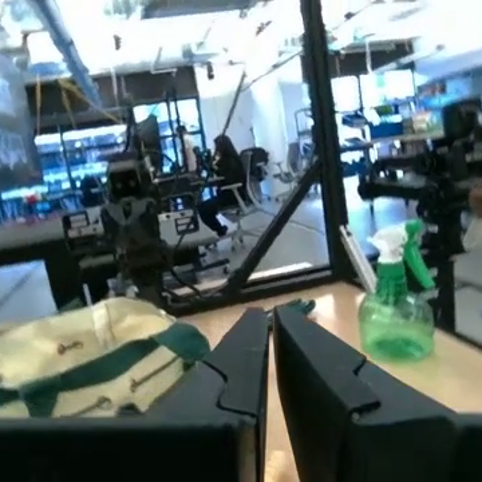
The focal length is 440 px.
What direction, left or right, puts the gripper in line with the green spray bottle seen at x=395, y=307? For the green spray bottle seen at x=395, y=307, it's right.
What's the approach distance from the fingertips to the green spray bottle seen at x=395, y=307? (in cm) It's 35.1 centimeters.
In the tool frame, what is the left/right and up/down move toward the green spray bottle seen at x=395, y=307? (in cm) To line the gripper up with the green spray bottle seen at x=395, y=307 in its own frame, it should move 18.7 centimeters right and 18.3 centimeters down.
